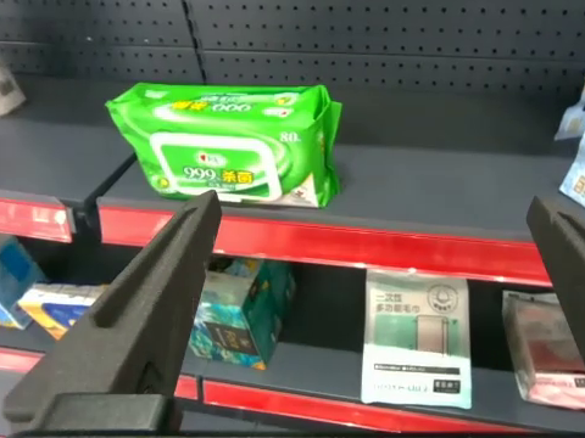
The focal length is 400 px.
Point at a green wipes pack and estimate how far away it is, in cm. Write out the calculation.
Position in the image: (227, 144)
Edges: (130, 143), (333, 146)
Apparent size = sqrt((333 - 130)^2 + (146 - 143)^2) = 203 px
Real size ≈ 19.3 cm
Distance from the camera = focal length * real size / apparent size = 400 * 19.3 / 203 = 38.0 cm
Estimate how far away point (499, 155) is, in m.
0.46
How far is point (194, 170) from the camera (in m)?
0.38
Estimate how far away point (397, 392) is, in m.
0.63
